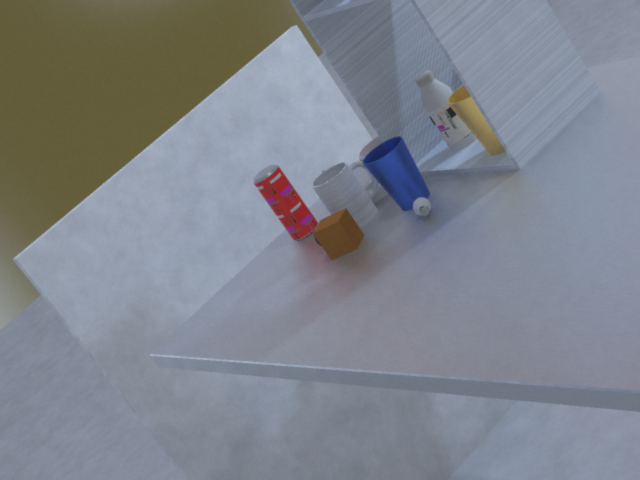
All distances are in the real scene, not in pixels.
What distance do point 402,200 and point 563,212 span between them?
405mm

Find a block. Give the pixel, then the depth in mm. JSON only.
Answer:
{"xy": [338, 234], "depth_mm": 2164}

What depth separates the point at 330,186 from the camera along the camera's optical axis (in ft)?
7.273

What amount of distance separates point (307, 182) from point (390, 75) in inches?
21.48

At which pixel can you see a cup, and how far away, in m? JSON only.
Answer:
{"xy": [396, 172], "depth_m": 2.143}

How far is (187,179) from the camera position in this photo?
2.658 metres

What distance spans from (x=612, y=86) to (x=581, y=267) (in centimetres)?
55.4

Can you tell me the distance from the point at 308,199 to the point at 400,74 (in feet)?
1.815

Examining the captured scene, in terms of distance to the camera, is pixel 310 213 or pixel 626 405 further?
pixel 310 213

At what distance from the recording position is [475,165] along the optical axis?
214.4cm

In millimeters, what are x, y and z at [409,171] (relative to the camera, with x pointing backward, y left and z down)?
(-2151, -142, -108)

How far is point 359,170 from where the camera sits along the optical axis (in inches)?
99.25

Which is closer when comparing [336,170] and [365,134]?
[336,170]

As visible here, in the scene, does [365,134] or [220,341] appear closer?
[220,341]

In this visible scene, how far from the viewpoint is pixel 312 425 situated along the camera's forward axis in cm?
278.4

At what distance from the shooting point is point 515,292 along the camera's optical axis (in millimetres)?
1695

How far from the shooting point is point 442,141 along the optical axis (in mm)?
2345

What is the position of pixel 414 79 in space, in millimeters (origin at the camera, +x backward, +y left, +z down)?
(-2323, -161, -274)

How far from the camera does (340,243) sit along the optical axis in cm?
217.2
